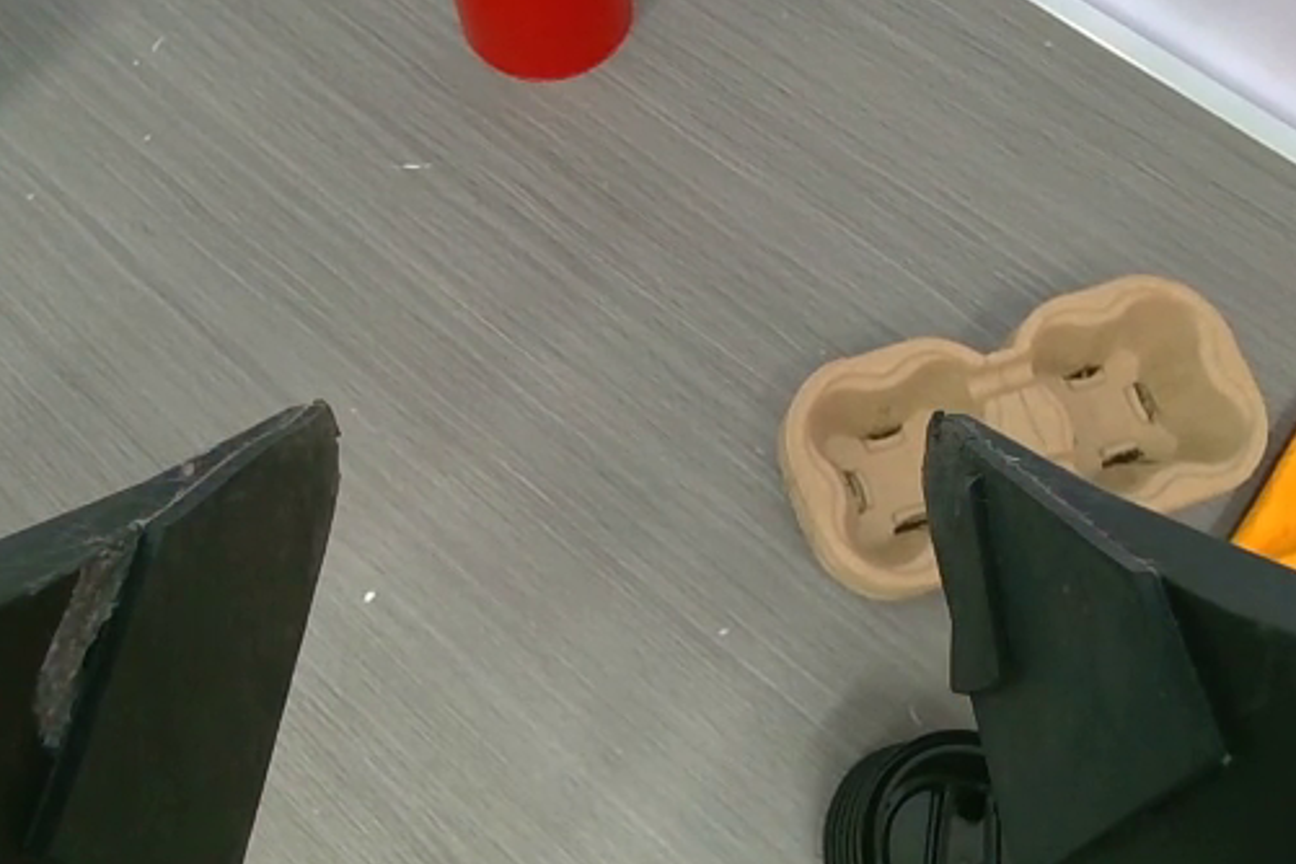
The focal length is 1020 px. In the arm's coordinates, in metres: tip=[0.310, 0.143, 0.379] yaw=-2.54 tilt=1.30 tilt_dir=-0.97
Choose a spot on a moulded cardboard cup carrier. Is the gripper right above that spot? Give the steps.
Moulded cardboard cup carrier: pixel (1123, 381)
Spot straight below the gripper: (640, 664)
Offset right in the picture ≈ 0.239 m
Offset up in the picture ≈ 0.131 m
Picture right, in the arm's axes = (cos(yaw), sin(yaw)) = (cos(-2.54), sin(-2.54)) = (-0.824, -0.566)
Picture up, in the arm's axes = (-sin(yaw), cos(yaw)) = (0.566, -0.824)
Move = offset right * picture right + offset up * picture up = 0.239 * (-0.824, -0.566) + 0.131 * (0.566, -0.824) = (-0.123, -0.243) m
New position = tip + move = (0.310, 0.143) + (-0.123, -0.243) = (0.187, -0.100) m
Distance to move = sqrt((-0.123)^2 + (-0.243)^2) = 0.272 m
Lined up (within 0.02 m)? 0.272 >= 0.02, so no
